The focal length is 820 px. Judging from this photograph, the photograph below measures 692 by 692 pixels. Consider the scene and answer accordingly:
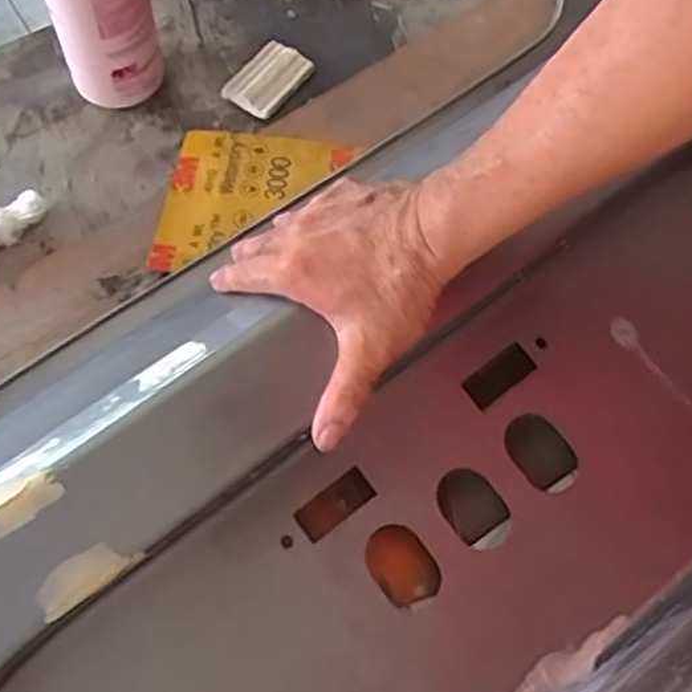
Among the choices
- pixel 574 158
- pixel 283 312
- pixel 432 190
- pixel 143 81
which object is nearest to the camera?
pixel 574 158

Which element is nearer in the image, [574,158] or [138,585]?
[574,158]

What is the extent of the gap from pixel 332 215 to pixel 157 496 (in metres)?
0.18

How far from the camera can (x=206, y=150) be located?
660 mm

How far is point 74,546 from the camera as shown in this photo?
0.45m

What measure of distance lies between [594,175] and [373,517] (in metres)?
0.25

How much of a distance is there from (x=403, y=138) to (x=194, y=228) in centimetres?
17.5

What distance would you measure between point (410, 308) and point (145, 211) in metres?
0.29

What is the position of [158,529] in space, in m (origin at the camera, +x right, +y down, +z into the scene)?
(-0.102, 0.099, 0.454)

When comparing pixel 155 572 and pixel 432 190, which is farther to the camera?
pixel 155 572

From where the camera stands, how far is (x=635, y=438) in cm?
55.4

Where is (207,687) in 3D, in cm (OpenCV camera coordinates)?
(-8.1, 19.6, 49.3)

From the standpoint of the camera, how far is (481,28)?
718 millimetres

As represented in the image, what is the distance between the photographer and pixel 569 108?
36.9 centimetres

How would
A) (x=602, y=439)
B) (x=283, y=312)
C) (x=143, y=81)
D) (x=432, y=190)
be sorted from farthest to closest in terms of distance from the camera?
(x=143, y=81)
(x=602, y=439)
(x=283, y=312)
(x=432, y=190)

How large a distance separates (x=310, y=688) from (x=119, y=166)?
1.369ft

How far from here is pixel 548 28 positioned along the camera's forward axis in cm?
69.6

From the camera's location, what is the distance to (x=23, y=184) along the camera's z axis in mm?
657

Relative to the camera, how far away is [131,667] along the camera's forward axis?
48.5cm

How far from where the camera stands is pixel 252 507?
0.51m

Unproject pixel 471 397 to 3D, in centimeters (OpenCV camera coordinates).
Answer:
(8.1, 3.2, 54.4)

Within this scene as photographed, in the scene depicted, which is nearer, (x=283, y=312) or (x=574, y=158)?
(x=574, y=158)

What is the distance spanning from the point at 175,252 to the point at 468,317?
0.23 metres
